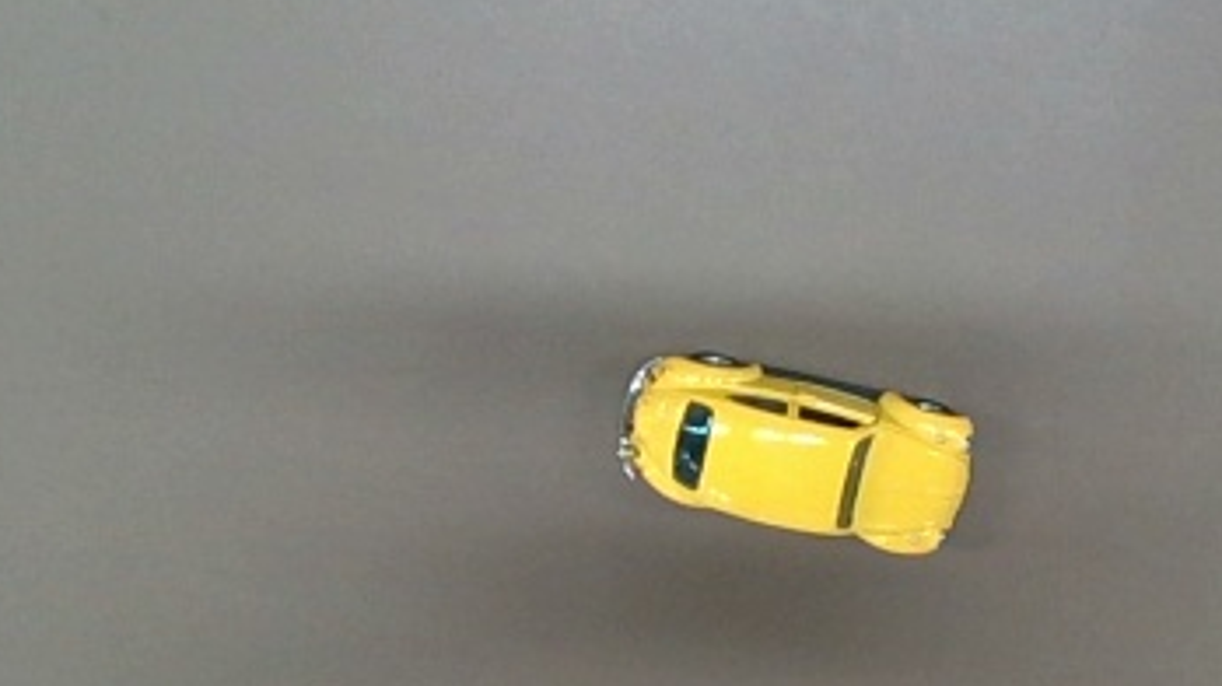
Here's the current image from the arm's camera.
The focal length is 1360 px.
To grasp the car, the gripper must open about 1.9 in.
The true length of the car, not its pixel size, is 4.2 in.
From where the picture was taken, the car is about 15.8 in away.
